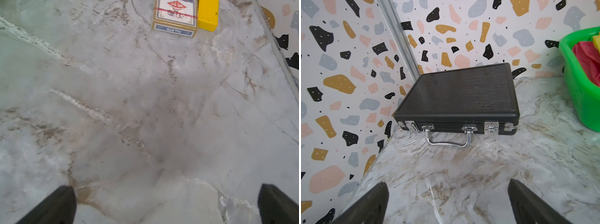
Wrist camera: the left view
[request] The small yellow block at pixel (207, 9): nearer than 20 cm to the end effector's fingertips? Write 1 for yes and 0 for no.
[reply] 0
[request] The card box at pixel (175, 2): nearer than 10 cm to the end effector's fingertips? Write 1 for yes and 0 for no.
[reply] 0
